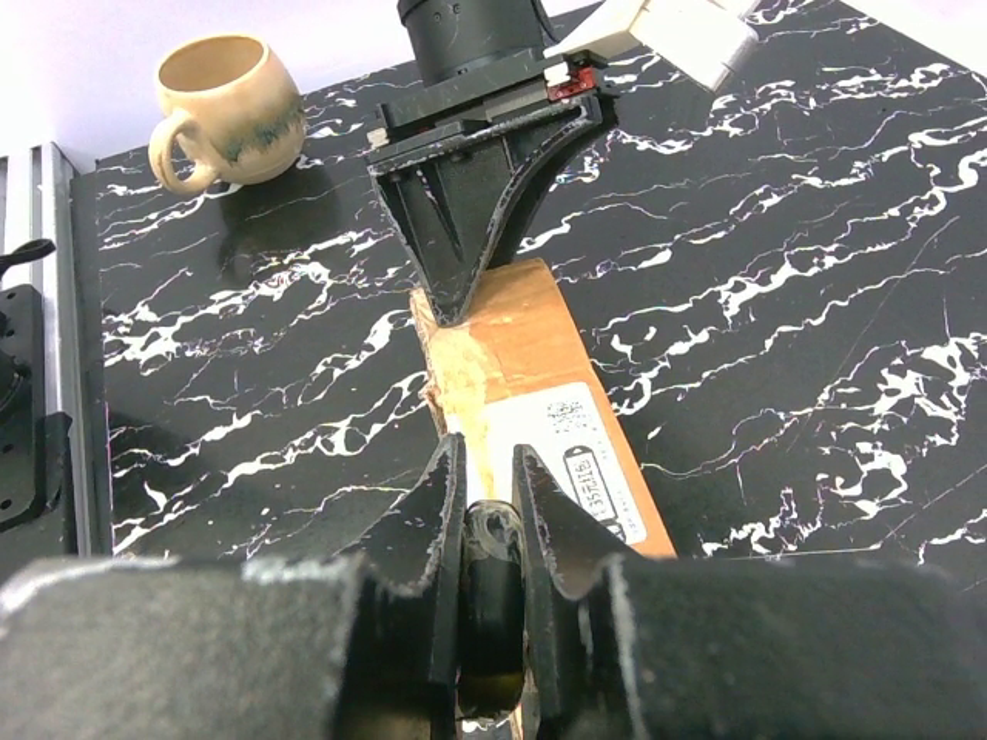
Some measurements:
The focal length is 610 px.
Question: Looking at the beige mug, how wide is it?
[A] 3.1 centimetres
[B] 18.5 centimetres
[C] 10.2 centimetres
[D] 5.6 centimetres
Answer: [C] 10.2 centimetres

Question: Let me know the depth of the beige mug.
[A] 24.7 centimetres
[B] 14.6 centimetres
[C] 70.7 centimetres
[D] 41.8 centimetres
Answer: [D] 41.8 centimetres

